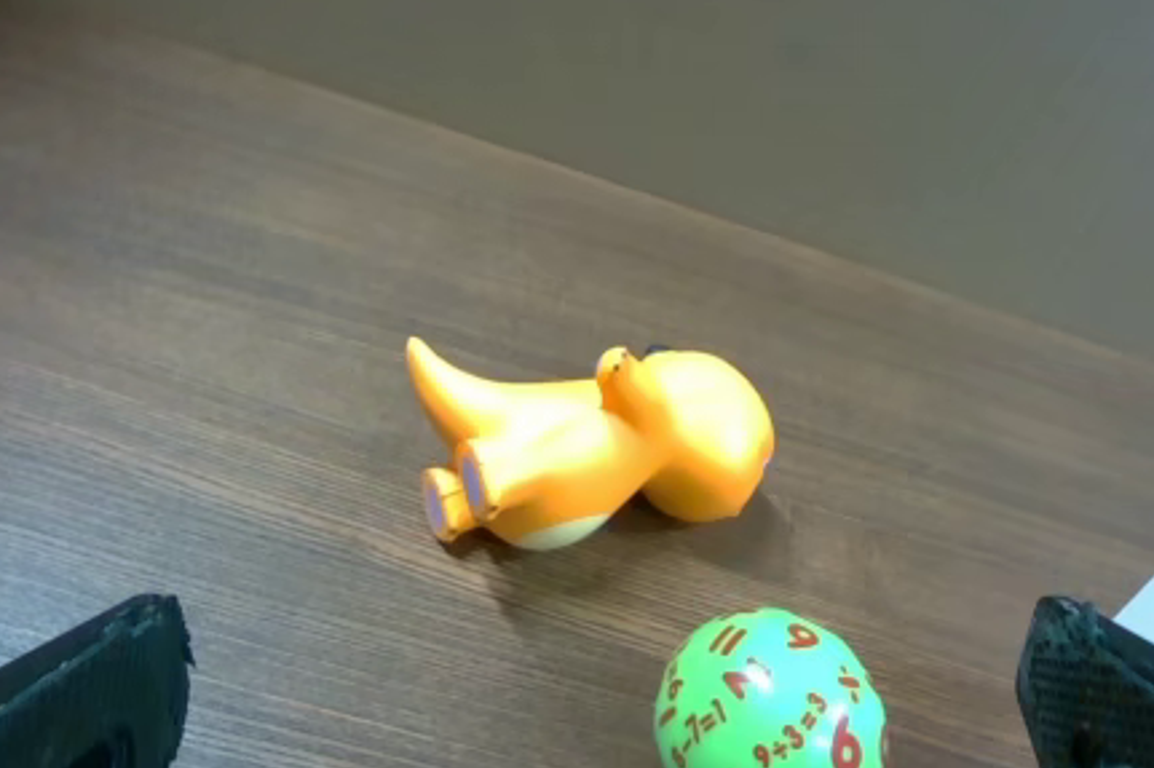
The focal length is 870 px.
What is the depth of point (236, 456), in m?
0.324
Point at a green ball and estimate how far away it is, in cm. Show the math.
Location: (772, 718)
Edges: (657, 709), (882, 709)
Size in the image = 882 - 657 = 225 px
True size ≈ 6.2 cm
Distance = focal length × true size / size in the image = 870 × 6.2 / 225 = 24.0 cm
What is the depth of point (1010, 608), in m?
0.375
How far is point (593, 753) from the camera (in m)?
0.267
